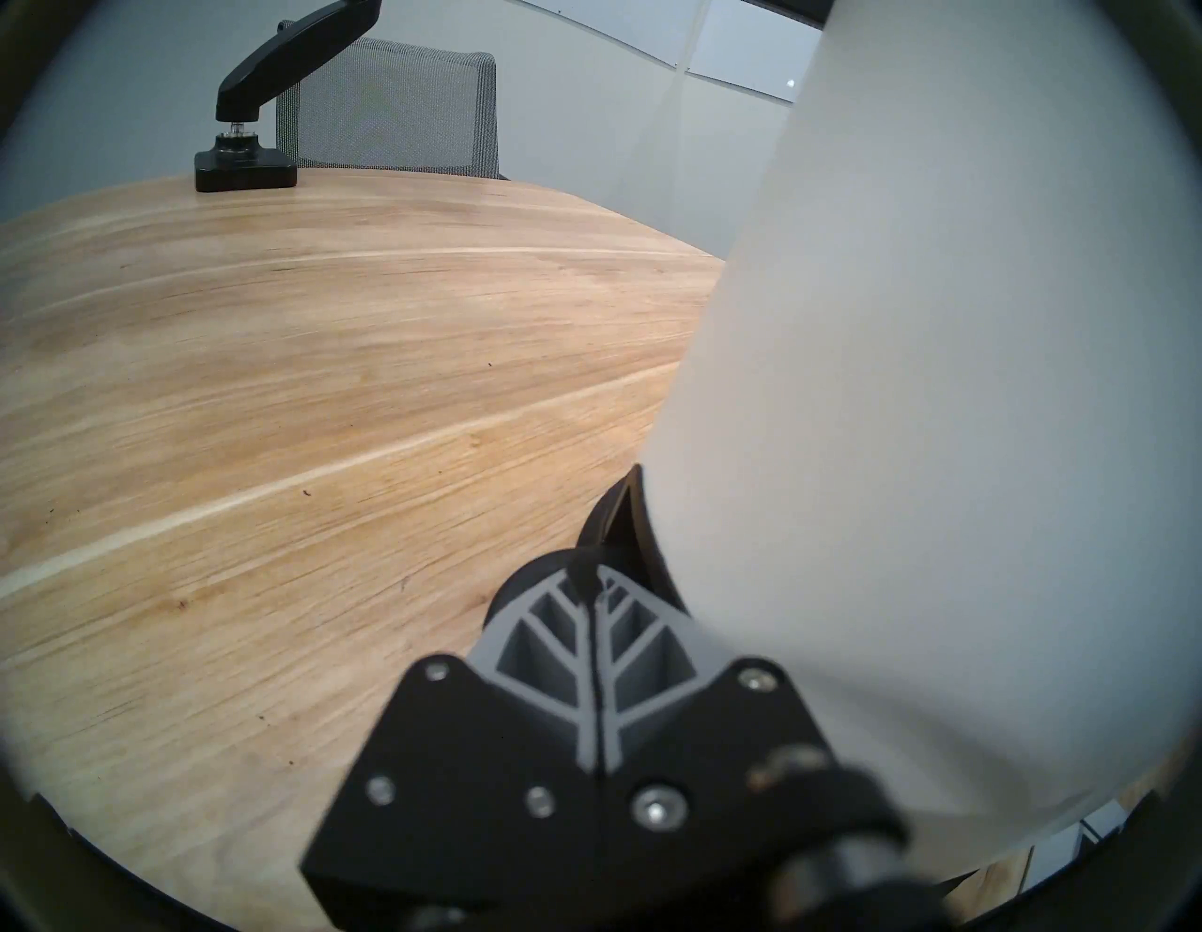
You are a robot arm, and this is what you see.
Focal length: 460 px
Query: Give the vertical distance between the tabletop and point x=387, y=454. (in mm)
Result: 0 mm
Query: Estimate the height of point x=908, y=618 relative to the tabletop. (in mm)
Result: 83 mm
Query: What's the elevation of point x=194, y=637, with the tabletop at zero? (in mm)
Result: 0 mm
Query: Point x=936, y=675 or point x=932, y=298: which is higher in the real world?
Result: point x=932, y=298
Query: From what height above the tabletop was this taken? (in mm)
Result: 120 mm
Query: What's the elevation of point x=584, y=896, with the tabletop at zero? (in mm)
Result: 66 mm
